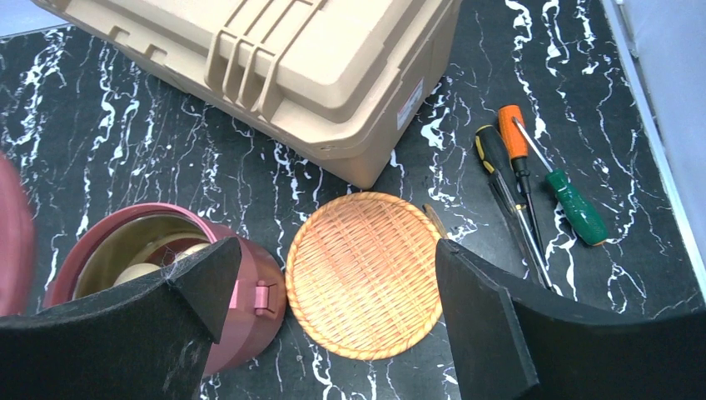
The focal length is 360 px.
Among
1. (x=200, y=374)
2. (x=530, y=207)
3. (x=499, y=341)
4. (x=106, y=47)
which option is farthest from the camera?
(x=106, y=47)

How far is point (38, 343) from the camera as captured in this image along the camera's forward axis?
0.054 meters

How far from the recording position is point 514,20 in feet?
1.563

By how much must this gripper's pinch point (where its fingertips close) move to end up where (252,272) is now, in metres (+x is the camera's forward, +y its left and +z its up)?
(0.168, 0.081, -0.042)

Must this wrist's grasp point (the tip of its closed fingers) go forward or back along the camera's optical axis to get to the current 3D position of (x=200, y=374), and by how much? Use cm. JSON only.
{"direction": "back", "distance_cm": 3.7}

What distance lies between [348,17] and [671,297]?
0.405 meters

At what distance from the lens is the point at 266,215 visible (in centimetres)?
45.1

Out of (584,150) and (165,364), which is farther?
(584,150)

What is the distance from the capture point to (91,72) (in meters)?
0.568

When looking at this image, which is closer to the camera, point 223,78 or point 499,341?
point 499,341

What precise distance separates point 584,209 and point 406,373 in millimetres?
250

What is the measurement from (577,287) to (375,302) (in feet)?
0.695

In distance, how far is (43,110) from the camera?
0.560 meters

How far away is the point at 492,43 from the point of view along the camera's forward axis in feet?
1.547

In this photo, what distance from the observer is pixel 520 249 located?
392 millimetres

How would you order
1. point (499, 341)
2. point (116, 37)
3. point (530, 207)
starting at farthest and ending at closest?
point (530, 207) > point (116, 37) > point (499, 341)

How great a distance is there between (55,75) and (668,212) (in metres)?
0.871

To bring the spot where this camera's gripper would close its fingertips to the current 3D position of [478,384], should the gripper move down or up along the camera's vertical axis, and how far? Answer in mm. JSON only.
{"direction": "down", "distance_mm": 33}

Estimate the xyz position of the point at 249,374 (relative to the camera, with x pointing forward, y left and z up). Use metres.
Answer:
(0.400, 0.116, -0.190)

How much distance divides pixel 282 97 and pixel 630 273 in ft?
1.262

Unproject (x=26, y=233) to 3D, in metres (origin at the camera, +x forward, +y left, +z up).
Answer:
(0.185, 0.170, -0.016)

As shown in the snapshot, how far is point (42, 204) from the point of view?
1.671ft

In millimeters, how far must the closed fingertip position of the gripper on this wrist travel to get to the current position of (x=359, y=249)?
263

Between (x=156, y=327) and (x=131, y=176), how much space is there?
49.3cm

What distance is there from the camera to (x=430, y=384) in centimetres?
36.9

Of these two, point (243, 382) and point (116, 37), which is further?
point (243, 382)

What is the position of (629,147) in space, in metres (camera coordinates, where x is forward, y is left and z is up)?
(0.406, -0.314, 0.063)
